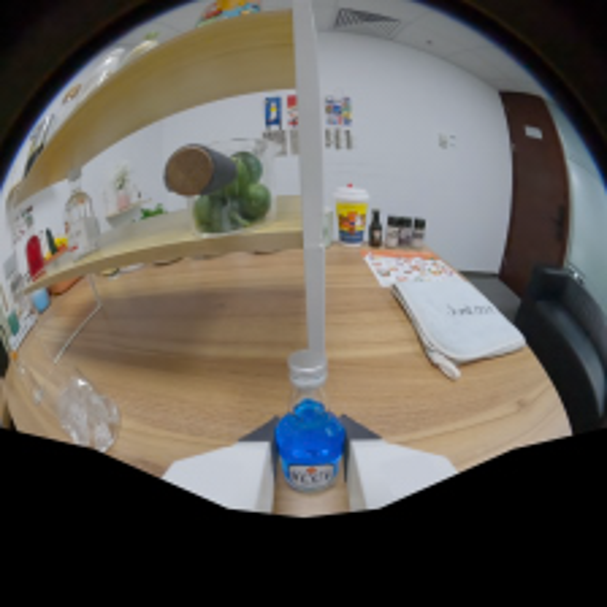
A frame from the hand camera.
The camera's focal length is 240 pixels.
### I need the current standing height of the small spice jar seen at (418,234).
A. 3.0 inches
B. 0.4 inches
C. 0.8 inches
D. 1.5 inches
A

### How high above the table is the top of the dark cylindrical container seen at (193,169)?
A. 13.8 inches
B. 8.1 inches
B

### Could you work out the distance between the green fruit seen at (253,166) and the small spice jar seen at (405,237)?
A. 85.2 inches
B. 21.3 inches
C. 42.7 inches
B

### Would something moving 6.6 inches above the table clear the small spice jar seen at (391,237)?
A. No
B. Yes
B

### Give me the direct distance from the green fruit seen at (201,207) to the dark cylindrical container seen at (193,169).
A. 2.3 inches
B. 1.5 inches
A

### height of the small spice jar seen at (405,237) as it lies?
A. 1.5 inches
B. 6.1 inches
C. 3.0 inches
C

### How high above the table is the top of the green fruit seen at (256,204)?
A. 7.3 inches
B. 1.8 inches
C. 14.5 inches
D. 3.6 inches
A

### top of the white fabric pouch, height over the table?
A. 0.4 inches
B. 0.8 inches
B

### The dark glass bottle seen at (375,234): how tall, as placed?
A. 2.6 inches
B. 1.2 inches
A

